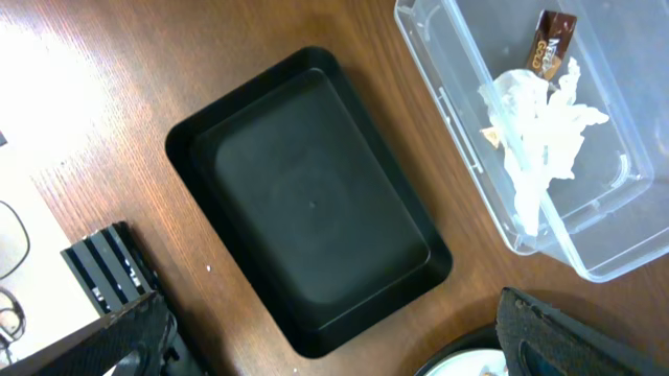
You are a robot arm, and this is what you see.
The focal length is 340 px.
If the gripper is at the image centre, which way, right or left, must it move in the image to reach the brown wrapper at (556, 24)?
right

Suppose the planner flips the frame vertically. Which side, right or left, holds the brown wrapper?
right

